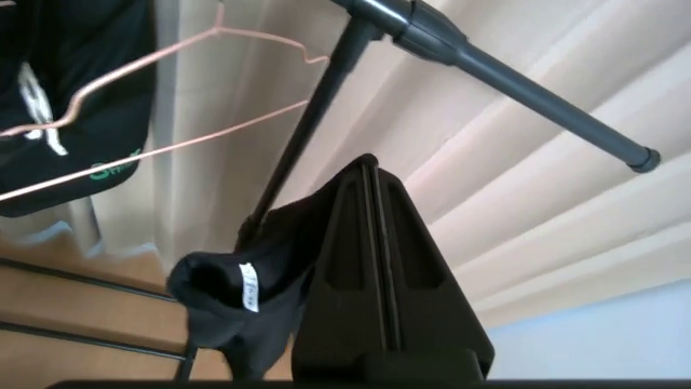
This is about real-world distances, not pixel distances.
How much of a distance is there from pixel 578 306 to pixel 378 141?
857 mm

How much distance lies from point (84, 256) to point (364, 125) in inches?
41.08

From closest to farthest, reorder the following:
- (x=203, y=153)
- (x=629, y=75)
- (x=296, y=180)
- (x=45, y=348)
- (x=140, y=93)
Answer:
(x=629, y=75) < (x=140, y=93) < (x=203, y=153) < (x=296, y=180) < (x=45, y=348)

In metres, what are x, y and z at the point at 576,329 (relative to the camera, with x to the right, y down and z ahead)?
(0.683, 0.395, 1.046)

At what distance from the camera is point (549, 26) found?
445 millimetres

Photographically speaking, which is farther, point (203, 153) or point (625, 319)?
point (625, 319)

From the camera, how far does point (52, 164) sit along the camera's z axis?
54.8 cm

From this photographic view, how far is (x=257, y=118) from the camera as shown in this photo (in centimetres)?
66.2

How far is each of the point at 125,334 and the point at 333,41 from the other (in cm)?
109.4

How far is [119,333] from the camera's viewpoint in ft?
3.500

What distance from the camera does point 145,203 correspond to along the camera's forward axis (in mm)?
945

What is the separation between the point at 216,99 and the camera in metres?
0.622

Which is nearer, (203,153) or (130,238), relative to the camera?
(203,153)

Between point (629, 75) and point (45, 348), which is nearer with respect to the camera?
point (629, 75)

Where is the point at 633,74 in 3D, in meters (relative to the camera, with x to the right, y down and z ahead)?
(0.388, -0.166, 0.475)

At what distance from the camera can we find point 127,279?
45.26 inches

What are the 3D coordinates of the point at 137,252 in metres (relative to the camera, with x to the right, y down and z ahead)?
(-0.717, 0.191, 1.197)

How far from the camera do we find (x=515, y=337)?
1219mm

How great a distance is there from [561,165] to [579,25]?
264mm

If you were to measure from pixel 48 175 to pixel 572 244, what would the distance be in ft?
3.453

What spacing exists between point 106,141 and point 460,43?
1.911 feet

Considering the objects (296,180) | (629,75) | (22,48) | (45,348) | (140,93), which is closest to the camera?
(22,48)

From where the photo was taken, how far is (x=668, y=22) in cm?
42.7
